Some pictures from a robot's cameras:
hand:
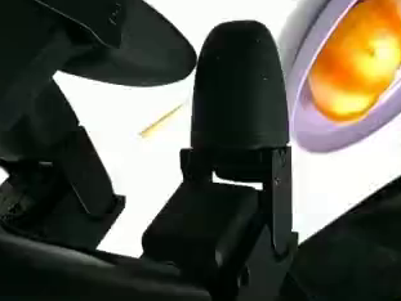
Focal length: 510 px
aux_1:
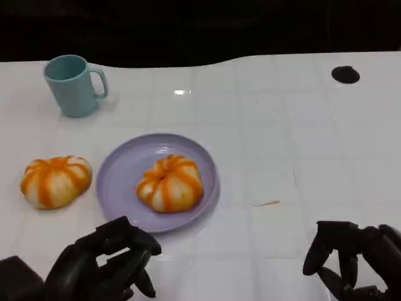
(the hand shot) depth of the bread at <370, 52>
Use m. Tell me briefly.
Its depth is about 0.330 m.
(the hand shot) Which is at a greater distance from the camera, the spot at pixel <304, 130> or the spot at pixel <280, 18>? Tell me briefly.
The more distant is the spot at pixel <304, 130>.
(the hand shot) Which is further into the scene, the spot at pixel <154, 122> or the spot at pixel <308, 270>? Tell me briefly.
The spot at pixel <308, 270> is more distant.
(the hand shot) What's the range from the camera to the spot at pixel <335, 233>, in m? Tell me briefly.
The camera is 1.024 m from the spot at pixel <335, 233>.
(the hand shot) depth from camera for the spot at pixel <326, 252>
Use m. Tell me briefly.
I'd say 1.000 m.
